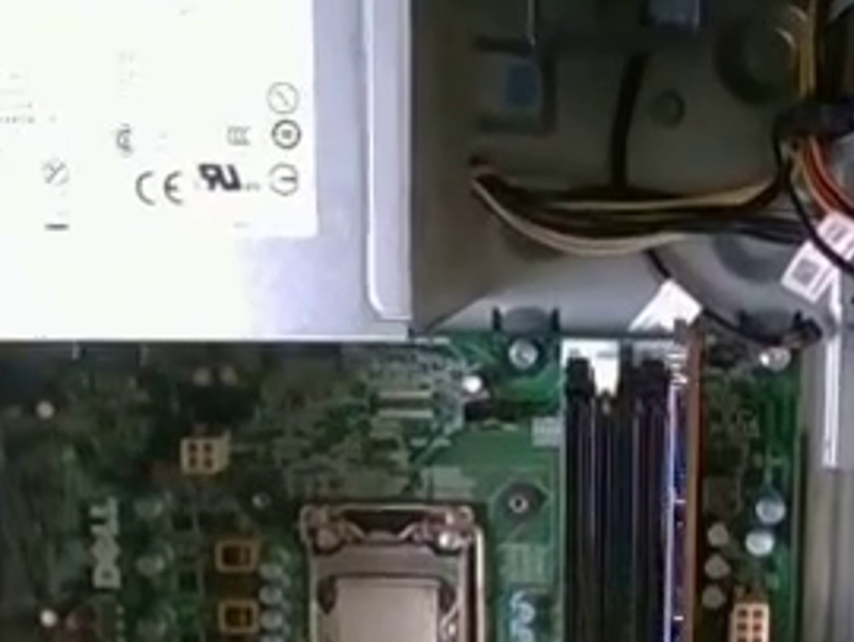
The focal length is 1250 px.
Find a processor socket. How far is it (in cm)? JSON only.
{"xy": [390, 567], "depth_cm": 36.3}
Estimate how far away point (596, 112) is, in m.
0.360
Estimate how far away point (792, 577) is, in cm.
37.3
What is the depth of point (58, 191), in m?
0.212
